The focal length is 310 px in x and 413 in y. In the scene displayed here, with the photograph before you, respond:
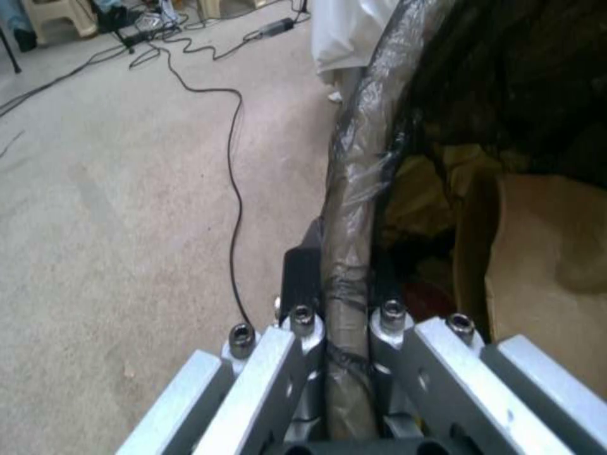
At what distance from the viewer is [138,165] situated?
36.43 inches

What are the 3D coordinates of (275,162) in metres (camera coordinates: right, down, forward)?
(-0.074, -0.144, 0.841)

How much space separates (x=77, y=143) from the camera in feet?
3.47

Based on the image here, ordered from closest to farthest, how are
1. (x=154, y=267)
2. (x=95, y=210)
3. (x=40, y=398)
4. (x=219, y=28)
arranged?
(x=40, y=398)
(x=154, y=267)
(x=95, y=210)
(x=219, y=28)

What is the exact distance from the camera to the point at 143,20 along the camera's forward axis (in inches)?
70.94

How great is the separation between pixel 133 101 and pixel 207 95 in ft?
1.04

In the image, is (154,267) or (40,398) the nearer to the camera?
(40,398)

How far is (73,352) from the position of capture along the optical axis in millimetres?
562

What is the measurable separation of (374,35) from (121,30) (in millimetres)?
1844

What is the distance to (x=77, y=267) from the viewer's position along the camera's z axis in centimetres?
69.2

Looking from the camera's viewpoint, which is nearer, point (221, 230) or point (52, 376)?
point (52, 376)

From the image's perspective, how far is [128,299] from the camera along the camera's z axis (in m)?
0.62

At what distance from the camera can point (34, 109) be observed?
4.220ft

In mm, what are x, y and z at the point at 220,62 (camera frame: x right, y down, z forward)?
(-361, -558, 1345)

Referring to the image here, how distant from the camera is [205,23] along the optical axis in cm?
171.2

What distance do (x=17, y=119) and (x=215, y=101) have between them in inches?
33.69

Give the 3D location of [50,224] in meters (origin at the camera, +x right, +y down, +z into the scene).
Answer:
(-0.667, -0.017, 0.805)

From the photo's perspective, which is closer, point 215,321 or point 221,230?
point 215,321

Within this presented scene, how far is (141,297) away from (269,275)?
0.26 m

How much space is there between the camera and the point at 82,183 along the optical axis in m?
0.90

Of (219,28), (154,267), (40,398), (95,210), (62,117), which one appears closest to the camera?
(40,398)

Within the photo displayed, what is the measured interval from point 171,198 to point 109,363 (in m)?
0.36

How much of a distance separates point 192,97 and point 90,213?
20.37 inches
